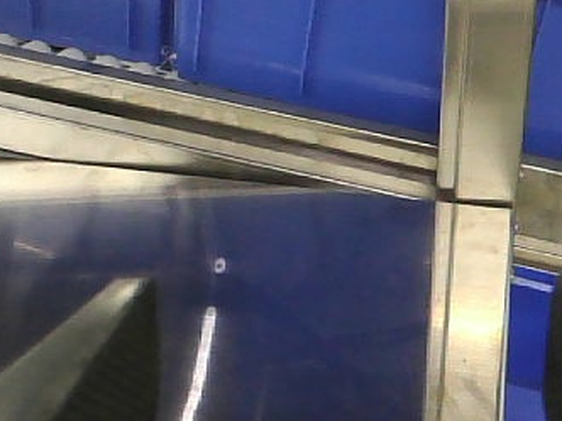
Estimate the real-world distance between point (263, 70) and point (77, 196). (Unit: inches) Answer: Best guess: 8.0 in.
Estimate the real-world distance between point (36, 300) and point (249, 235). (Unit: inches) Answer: Best guess: 6.2 in.
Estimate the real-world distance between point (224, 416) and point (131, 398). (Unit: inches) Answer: Best guess: 15.2 in.
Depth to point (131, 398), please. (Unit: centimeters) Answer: The depth is 11.1 cm.
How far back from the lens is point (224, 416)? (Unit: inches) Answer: Its depth is about 19.1 in.
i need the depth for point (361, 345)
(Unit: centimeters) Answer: 53.0 cm or so.
